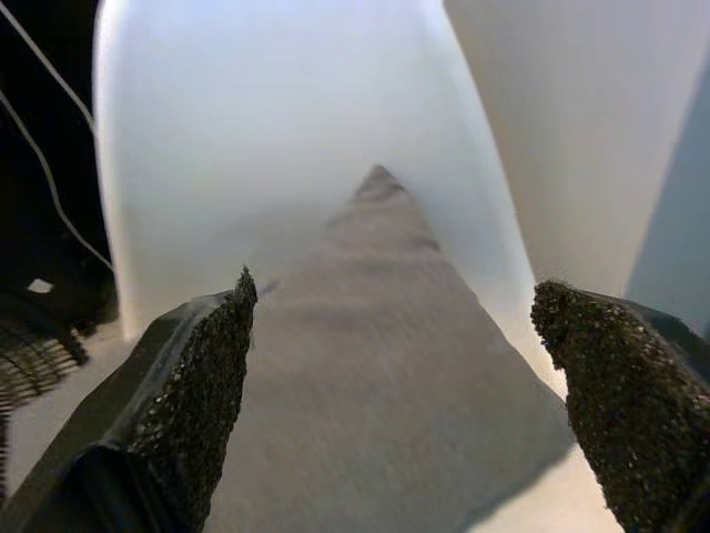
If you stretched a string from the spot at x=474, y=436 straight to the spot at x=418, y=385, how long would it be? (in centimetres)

5.1 centimetres

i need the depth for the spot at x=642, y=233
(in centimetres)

34.4 centimetres

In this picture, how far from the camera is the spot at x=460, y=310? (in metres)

0.335 metres

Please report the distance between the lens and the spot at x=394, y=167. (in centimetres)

39.6 centimetres

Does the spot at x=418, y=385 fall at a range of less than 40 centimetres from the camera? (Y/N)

Y

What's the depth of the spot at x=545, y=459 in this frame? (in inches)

12.8 inches

